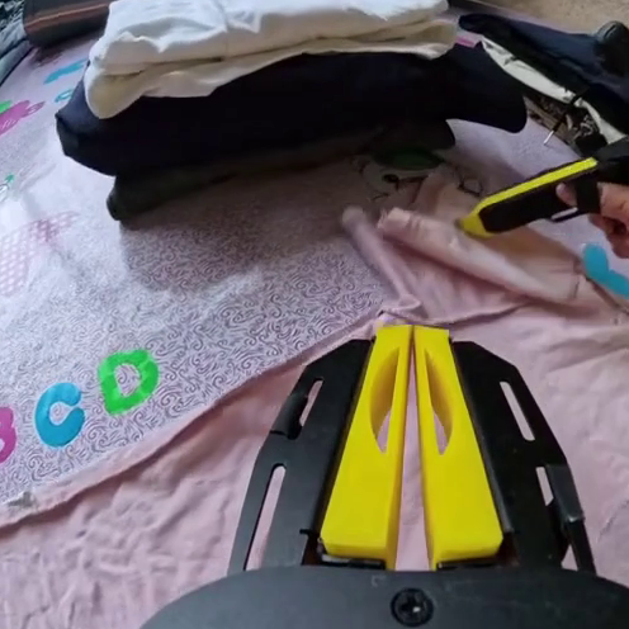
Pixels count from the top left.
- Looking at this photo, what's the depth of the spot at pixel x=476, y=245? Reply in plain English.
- 9.5 inches.
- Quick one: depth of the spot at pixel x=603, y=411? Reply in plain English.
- Around 6.7 inches.
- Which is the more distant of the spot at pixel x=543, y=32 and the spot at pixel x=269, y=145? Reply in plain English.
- I'd go with the spot at pixel x=543, y=32.
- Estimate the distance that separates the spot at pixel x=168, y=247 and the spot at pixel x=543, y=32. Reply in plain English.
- ~22.0 inches
